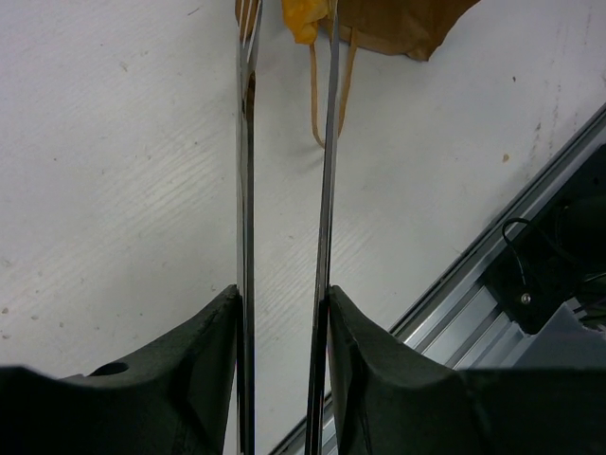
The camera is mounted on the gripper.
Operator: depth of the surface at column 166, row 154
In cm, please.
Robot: I'd say 25 cm.
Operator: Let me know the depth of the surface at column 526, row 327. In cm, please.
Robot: Close to 31 cm.
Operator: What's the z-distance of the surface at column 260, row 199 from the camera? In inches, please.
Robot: It's roughly 10 in from the lens.
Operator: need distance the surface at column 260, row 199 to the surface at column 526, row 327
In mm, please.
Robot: Roughly 248 mm in a straight line.
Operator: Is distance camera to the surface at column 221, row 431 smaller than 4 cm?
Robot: no
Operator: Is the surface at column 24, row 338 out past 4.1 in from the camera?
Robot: yes
